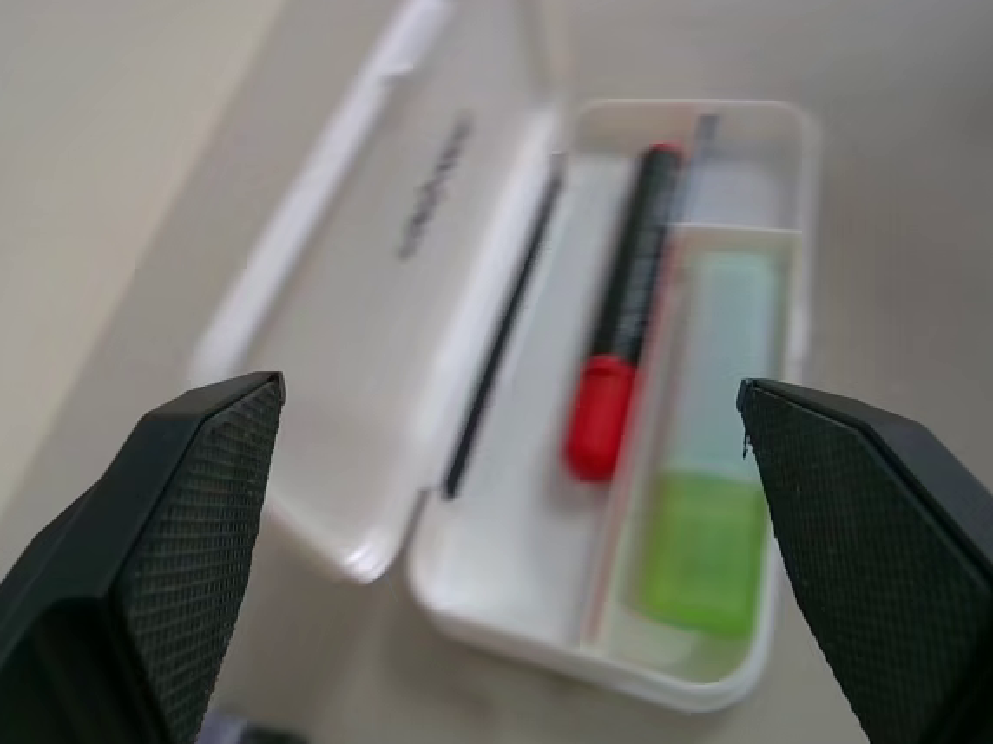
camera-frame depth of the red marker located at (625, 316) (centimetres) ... 21.6
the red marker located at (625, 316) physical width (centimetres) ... 1.6
